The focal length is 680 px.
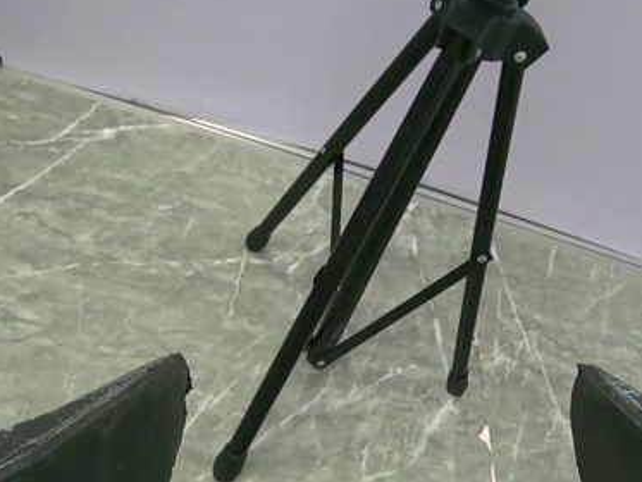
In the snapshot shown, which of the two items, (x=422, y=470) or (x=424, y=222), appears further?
(x=424, y=222)

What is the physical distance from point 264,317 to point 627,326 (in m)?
0.411

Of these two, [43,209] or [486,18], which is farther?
[43,209]

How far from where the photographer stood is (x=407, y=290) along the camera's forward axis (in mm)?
635

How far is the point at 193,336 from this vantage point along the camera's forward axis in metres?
0.524

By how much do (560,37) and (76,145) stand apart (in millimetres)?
458

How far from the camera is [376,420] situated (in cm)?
51.7

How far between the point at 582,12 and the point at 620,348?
33.8 cm

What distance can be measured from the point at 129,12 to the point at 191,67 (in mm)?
71

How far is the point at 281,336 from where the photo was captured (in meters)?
0.549

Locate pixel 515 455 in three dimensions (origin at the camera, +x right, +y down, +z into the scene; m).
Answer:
(0.160, 0.177, 0.531)

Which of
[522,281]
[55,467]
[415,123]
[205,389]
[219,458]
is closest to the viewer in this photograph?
[55,467]

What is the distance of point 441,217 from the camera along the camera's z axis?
735 millimetres

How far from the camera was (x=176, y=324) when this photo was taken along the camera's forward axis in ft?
1.732

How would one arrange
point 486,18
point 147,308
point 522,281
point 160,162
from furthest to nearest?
point 522,281
point 160,162
point 147,308
point 486,18

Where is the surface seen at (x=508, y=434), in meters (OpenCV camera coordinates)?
(0.158, 0.164, 0.546)

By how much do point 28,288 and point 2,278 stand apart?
0.062 ft

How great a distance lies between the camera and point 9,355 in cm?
46.8

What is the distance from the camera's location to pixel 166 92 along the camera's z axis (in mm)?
713

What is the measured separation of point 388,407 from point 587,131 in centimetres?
38.0

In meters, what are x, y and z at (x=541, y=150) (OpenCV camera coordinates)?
(0.241, -0.099, 0.722)

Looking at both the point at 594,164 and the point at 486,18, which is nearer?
the point at 486,18

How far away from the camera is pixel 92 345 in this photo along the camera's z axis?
492 mm
